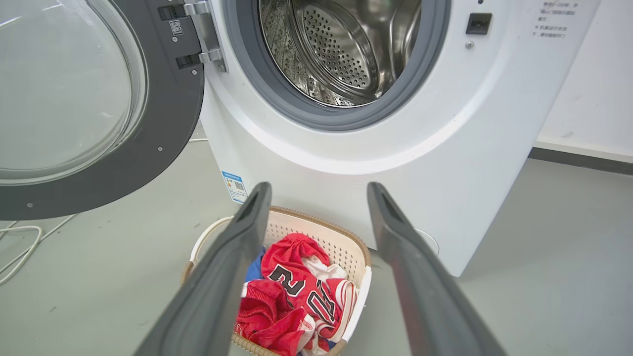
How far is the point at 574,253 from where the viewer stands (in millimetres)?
540

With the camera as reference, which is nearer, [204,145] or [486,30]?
[486,30]

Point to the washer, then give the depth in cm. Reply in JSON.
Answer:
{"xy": [346, 163], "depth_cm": 46.0}

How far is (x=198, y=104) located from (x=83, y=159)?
7.87 inches

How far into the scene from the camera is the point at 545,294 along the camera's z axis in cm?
47.9

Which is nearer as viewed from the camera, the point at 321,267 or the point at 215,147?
the point at 321,267

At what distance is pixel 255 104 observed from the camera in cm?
48.6

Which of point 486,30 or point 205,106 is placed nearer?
point 486,30

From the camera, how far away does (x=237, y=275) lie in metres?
0.075

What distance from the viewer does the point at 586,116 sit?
0.690 meters

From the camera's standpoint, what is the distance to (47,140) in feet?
1.114

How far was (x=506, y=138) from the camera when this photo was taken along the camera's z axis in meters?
0.303

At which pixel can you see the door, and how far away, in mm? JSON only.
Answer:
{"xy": [173, 123], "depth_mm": 438}

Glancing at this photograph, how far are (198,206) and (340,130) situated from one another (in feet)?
1.863

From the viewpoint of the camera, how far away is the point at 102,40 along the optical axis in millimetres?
325

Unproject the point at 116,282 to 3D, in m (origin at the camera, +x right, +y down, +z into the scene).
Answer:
(-0.485, 0.262, 0.584)

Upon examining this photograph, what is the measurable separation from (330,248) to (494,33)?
0.433 meters

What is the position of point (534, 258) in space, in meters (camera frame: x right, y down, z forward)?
(0.511, 0.190, 0.543)

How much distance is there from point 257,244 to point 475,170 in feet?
1.186
